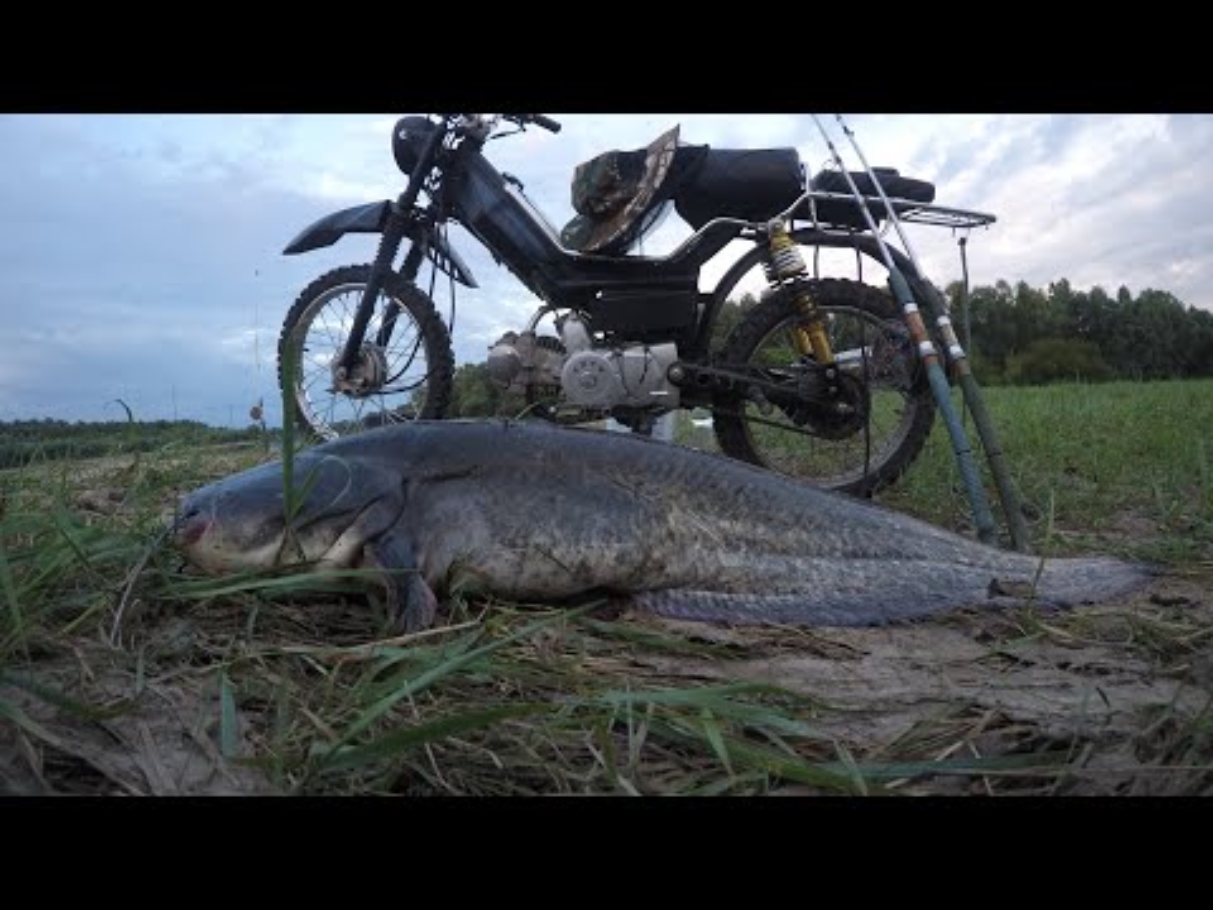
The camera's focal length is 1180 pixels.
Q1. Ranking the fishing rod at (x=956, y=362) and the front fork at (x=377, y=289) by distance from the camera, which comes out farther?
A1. The front fork.

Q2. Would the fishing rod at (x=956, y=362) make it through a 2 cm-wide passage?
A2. Nope.

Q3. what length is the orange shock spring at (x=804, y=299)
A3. 39.5 cm.

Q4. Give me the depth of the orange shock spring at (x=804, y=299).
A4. 307.0 cm.

